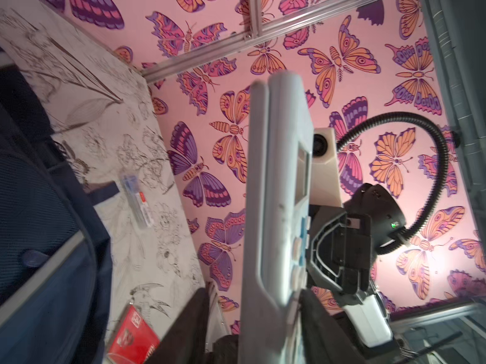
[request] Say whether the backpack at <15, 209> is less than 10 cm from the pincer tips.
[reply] No.
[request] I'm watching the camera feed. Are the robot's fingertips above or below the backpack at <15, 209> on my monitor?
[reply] Below.
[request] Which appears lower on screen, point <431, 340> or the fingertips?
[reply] Point <431, 340>.
